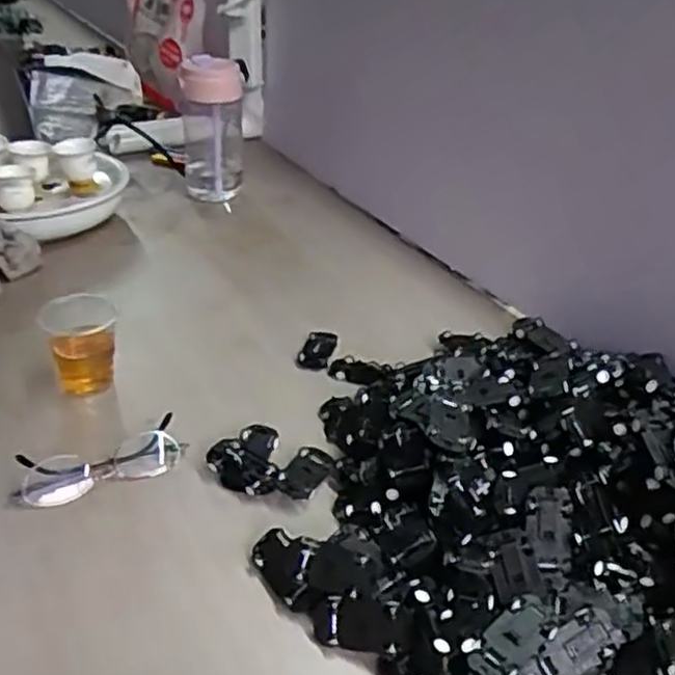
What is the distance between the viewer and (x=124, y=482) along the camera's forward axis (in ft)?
1.94

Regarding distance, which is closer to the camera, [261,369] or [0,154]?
[261,369]

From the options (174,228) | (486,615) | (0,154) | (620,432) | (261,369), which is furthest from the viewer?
(174,228)

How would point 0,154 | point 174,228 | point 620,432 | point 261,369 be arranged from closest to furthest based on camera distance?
point 620,432 → point 261,369 → point 0,154 → point 174,228

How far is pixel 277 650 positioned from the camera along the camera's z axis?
1.555 ft

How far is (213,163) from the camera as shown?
105.4 centimetres

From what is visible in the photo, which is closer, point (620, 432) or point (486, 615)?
point (486, 615)

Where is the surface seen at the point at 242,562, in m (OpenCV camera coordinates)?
(-0.067, 0.158, 0.529)

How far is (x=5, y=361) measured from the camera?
74.3 cm

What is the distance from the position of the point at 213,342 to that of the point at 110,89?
68.6 centimetres

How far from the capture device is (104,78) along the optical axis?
4.090 ft

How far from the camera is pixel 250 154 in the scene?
1228mm

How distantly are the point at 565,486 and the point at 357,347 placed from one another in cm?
28.3

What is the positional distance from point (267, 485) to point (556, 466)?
215 millimetres

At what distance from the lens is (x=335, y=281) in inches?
34.23

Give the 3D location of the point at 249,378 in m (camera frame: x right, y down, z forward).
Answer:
(-0.082, 0.039, 0.711)

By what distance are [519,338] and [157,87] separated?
925 mm

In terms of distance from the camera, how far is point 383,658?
46.7 cm

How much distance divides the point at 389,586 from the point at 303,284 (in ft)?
1.46

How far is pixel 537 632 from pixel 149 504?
295mm

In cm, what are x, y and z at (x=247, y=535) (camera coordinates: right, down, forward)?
(-6.6, 14.5, 55.1)

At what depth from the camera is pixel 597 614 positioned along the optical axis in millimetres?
468

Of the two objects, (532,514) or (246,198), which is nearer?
(532,514)
